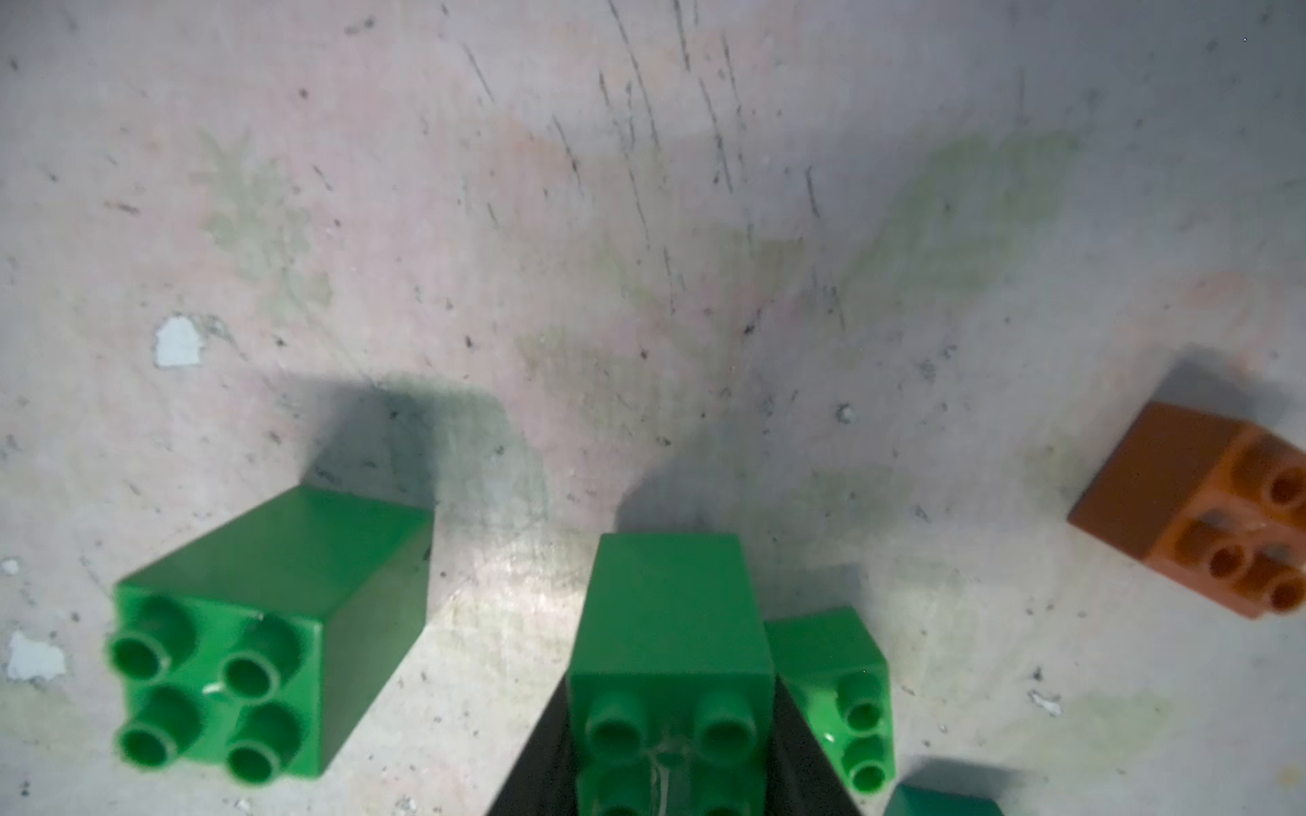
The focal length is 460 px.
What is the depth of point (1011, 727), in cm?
12.6
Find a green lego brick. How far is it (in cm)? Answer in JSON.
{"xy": [832, 667], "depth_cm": 10.0}
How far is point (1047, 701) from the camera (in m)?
0.12
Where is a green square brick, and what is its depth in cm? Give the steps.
Pixel: (673, 672)
Edges: (568, 674), (774, 674)
Apparent size = 774 - 568 = 206 px
Real size ≈ 3.0 cm
Depth = focal length · real size / apparent size = 460 · 3.0 / 206 = 6.7 cm
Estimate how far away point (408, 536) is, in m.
0.10
